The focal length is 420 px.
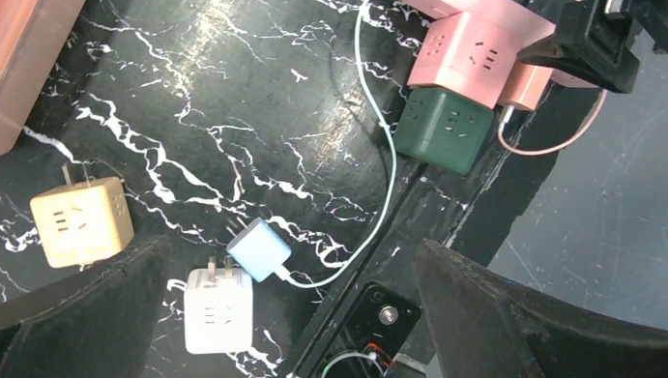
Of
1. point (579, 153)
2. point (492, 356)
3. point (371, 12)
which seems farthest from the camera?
point (579, 153)

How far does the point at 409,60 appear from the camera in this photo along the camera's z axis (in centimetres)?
39.5

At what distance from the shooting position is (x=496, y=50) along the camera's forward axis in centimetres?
34.7

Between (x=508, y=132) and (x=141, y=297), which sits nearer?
(x=141, y=297)

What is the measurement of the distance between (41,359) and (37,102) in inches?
13.38

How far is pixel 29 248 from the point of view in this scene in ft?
1.14

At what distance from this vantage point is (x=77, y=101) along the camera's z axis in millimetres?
336

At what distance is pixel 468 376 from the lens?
0.352ft

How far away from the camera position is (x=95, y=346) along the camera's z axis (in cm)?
9.1

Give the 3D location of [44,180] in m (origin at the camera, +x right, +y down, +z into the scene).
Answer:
(-0.251, -0.008, 0.341)

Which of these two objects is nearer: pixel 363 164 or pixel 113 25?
pixel 113 25

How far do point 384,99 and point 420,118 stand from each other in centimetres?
6.0

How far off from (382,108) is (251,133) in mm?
124

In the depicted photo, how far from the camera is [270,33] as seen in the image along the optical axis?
0.36 m

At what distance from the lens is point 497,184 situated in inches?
17.22

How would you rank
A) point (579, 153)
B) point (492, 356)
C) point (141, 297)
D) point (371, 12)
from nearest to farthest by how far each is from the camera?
point (492, 356) → point (141, 297) → point (371, 12) → point (579, 153)

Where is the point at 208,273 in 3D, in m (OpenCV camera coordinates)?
(-0.115, 0.077, 0.373)

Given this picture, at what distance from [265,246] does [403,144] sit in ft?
0.49

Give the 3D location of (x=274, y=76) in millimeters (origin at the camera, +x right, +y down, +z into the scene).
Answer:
(-54, -99, 370)

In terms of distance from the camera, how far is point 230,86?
363 millimetres

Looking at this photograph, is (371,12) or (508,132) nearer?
(371,12)

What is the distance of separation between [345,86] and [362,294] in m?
0.21

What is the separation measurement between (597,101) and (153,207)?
0.45 meters
